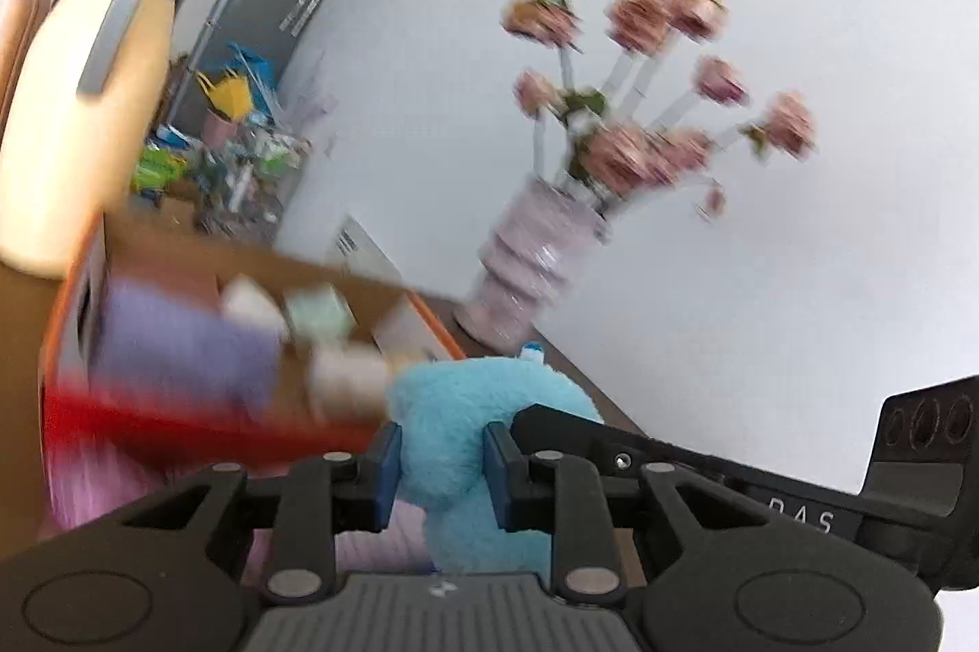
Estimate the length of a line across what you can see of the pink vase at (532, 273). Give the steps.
Real size ≈ 12.3 cm
Endpoints: (489, 239), (559, 294)
Size in pixels = √((559 - 489)² + (294 - 239)²) = 89 px
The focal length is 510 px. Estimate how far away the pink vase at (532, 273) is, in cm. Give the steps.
Depth = focal length × real size / size in pixels = 510 × 12.3 / 89 = 70.5 cm
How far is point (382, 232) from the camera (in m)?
1.45
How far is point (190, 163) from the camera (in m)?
2.34
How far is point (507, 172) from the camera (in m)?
1.11
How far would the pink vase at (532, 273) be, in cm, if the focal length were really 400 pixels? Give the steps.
Depth = focal length × real size / size in pixels = 400 × 12.3 / 89 = 55.3 cm
